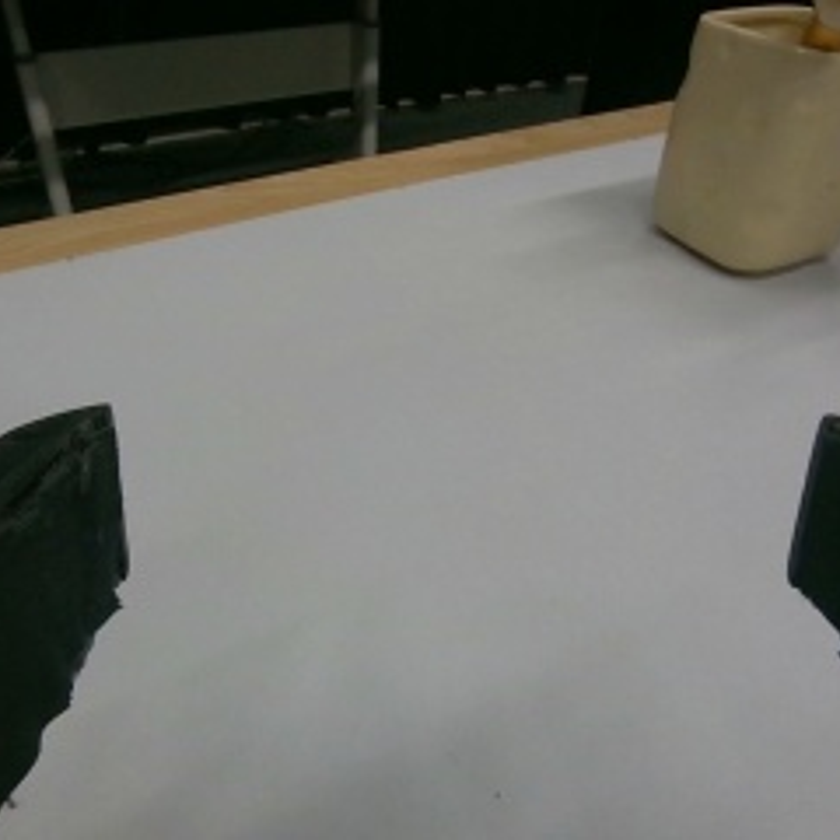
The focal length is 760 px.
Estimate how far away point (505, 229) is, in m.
0.43
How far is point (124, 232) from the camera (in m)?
0.45
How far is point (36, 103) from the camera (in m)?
1.48
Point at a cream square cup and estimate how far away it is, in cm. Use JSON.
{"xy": [778, 134], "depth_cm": 34.5}
